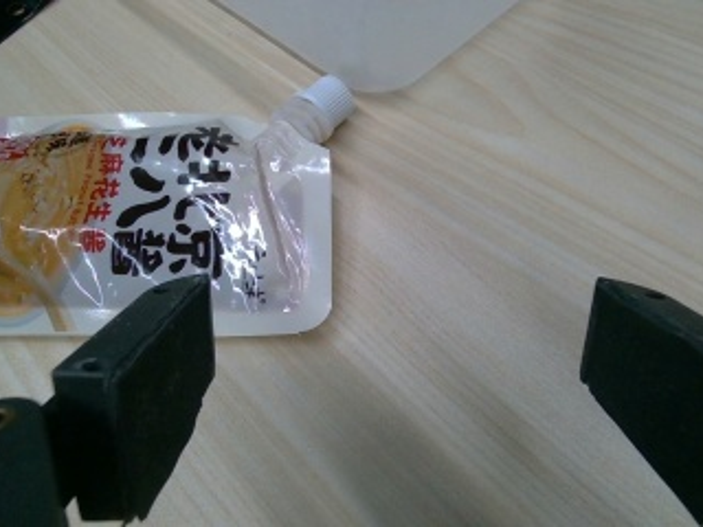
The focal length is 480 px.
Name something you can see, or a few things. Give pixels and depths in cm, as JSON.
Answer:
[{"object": "pouch", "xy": [93, 225], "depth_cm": 15.2}]

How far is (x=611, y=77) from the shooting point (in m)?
0.185

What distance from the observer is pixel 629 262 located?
0.147 meters

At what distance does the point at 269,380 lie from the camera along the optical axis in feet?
0.462

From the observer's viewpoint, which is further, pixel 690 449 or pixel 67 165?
pixel 67 165

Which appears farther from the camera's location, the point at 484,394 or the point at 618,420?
the point at 484,394

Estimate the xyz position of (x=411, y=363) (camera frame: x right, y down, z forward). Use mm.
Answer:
(18, 29, 139)

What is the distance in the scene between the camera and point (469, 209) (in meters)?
0.162

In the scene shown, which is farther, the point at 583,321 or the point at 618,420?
the point at 583,321

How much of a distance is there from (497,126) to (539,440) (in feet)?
0.365

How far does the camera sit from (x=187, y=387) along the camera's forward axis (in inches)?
3.27

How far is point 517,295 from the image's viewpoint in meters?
0.146

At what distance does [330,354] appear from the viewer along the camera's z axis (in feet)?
0.469

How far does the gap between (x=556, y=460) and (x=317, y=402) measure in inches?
2.58

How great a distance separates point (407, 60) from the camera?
18.8 cm

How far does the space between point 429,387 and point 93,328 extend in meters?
0.105

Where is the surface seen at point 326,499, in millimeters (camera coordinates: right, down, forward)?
(-7, 62, 124)
